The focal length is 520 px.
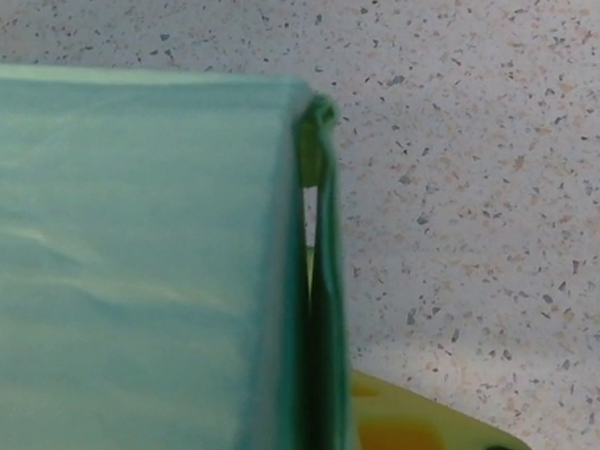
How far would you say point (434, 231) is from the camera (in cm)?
19.4

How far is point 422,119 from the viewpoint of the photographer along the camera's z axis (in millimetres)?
207

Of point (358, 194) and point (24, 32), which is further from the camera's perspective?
point (24, 32)

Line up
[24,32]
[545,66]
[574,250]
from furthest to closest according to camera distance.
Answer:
[24,32]
[545,66]
[574,250]

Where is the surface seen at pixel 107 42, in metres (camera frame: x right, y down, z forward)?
(-0.091, -0.086, 0.239)

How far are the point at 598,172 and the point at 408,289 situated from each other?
0.084 meters

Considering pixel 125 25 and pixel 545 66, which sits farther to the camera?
pixel 125 25

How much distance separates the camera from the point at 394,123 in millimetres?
208

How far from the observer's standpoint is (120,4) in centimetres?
24.5

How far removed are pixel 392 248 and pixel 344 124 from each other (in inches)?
2.17

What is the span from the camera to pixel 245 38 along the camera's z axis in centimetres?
22.9

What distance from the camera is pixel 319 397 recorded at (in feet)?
0.256

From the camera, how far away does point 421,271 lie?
0.624 ft

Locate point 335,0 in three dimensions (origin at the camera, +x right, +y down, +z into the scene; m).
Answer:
(0.016, -0.101, 0.228)

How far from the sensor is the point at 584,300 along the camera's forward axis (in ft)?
0.590

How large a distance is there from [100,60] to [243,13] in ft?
0.230

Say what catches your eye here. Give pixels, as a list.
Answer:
- box [321,275]

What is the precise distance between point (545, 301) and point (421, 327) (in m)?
0.044
